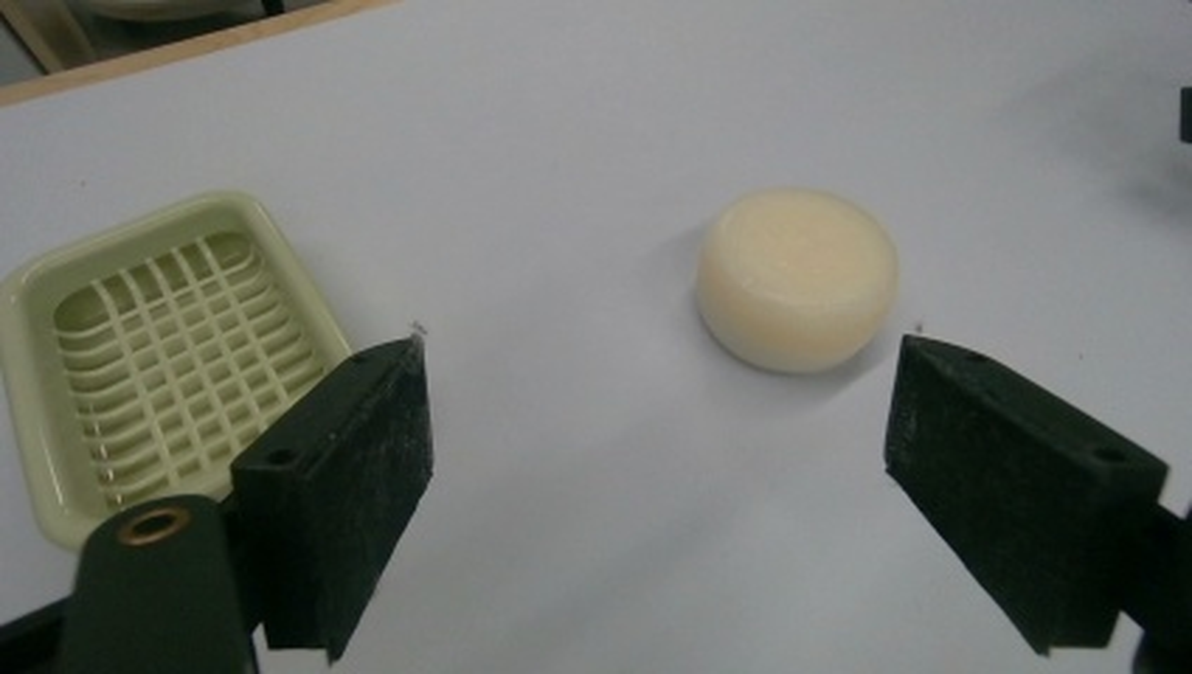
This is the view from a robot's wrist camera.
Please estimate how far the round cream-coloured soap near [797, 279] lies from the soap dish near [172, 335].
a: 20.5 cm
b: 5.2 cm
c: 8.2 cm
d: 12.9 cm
a
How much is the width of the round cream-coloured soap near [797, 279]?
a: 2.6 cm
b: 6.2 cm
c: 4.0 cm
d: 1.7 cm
b
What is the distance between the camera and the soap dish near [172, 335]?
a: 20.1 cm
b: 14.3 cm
a
